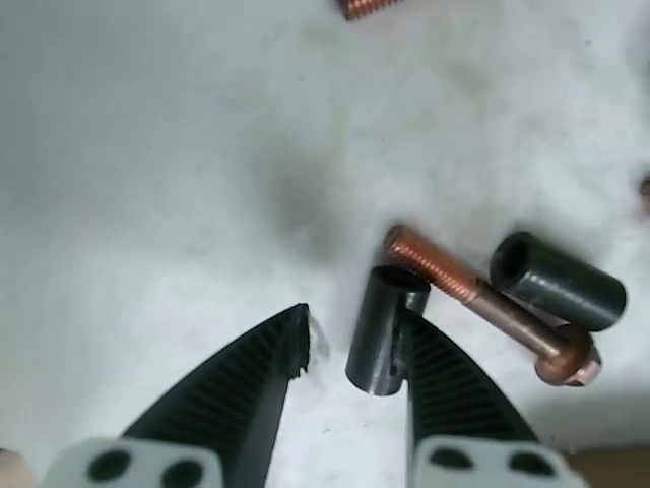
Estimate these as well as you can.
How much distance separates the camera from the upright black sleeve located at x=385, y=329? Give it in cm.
13.1 cm
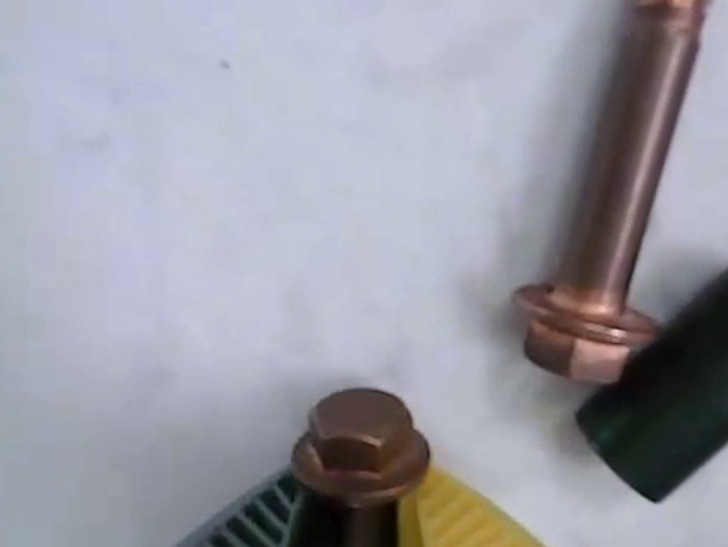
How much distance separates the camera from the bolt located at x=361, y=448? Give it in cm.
10.1 cm
